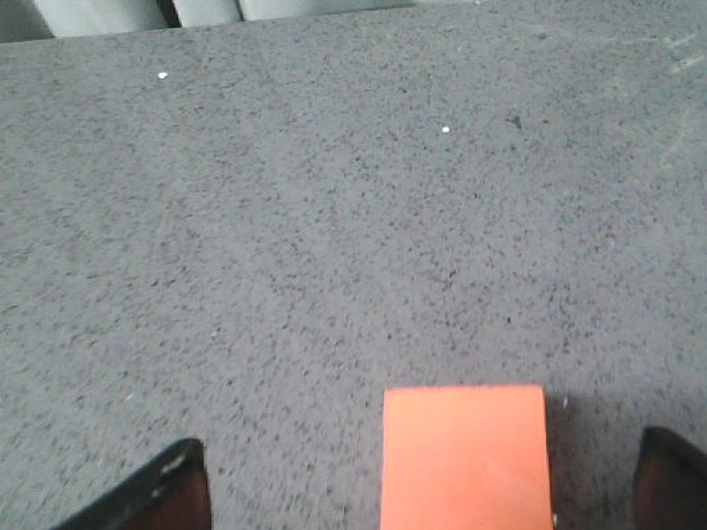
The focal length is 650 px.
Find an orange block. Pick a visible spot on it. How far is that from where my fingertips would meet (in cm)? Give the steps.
Where the fingertips would meet: at (436, 482), depth ≈ 11.7 cm
Orange block: at (467, 484), depth ≈ 22.5 cm
Forward = object depth − fingertip depth = 22.5 − 11.7 = 10.8 cm
Right of the fingertips ≈ 1.3 cm
Down from the fingertips ≈ 3.0 cm
Straight-line distance = √(forward² + right² + down²) = √(10.8² + 1.3² + 3.0²) = 11.3 cm
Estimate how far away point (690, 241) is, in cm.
33.6
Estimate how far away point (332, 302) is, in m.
0.339
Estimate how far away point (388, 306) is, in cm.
33.5
